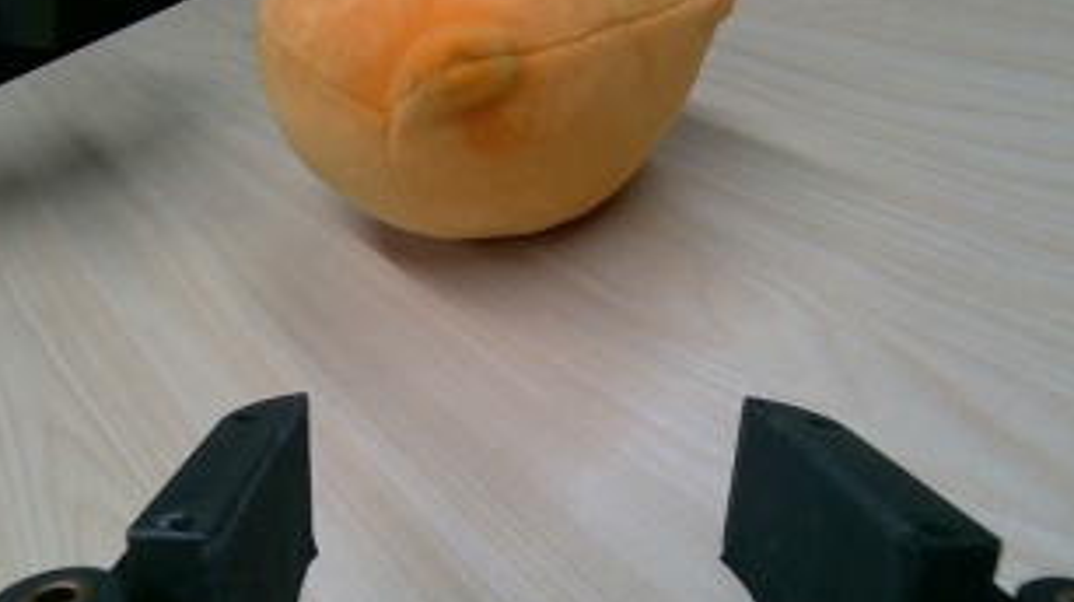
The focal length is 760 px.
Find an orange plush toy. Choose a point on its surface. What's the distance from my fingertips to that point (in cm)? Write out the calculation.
Where the fingertips would meet: at (507, 436), depth ≈ 11.2 cm
Orange plush toy: at (481, 89), depth ≈ 18.6 cm
Ahead = object depth - fingertip depth = 18.6 - 11.2 = 7.4 cm
Right of the fingertips ≈ 0.0 cm
Down from the fingertips ≈ -8.1 cm
Straight-line distance = sqrt(ahead^2 + right^2 + down^2) = sqrt(7.4^2 + 0.0^2 + (-8.1)^2) = 11.0 cm
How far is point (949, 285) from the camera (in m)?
0.203
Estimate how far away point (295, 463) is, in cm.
9.3
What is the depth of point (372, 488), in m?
0.198
